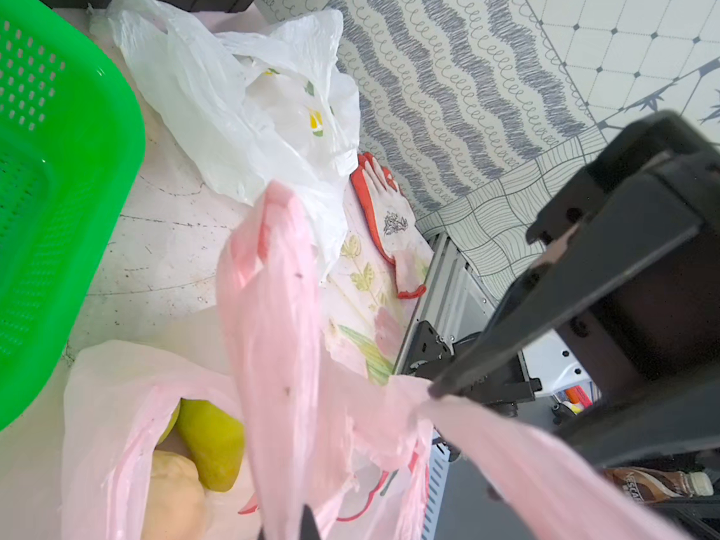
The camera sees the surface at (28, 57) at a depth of twenty-six centimetres.
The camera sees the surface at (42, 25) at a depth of twenty-five centimetres.
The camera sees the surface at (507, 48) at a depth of sixty-two centimetres.
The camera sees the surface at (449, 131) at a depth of seventy-one centimetres.
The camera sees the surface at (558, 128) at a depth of sixty-six centimetres.
